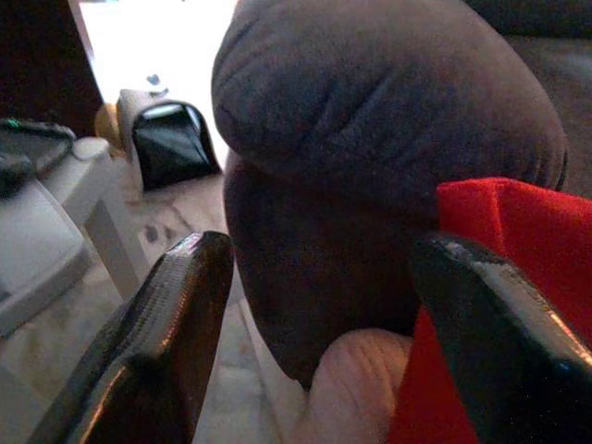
How far does pixel (x=134, y=273) lie from the point of view of this shot? A rough figure will do.

Roughly 0.65 metres

How far does pixel (x=349, y=117) lie from the point of view of this shot? A rough figure will do.

Roughly 0.20 metres

How far does pixel (x=102, y=243) lie from the point of view of this shot? A rough figure will do.

Roughly 0.58 metres

How far does pixel (x=517, y=156) lie from the point of view of this shot? A rough figure will do.

Roughly 0.22 metres

How far does pixel (x=32, y=250) lie from the point of view of this shot? A rough figure will do.

Roughly 0.33 metres

How far does pixel (x=96, y=293) lie from the point of view of this shot? A rough figure will do.

Roughly 0.76 metres

